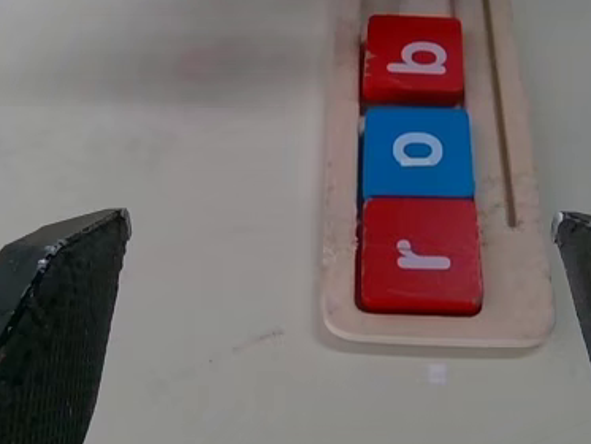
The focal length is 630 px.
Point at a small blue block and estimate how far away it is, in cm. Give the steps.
Position in the image: (417, 149)
Edge pixels: (363, 153), (471, 153)
Apparent size = 471 - 363 = 108 px
True size ~ 3.0 cm
Distance from the camera = focal length * true size / apparent size = 630 * 3.0 / 108 = 17.5 cm
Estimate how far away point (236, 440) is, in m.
0.148
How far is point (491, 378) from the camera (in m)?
0.149
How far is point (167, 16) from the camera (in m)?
0.231
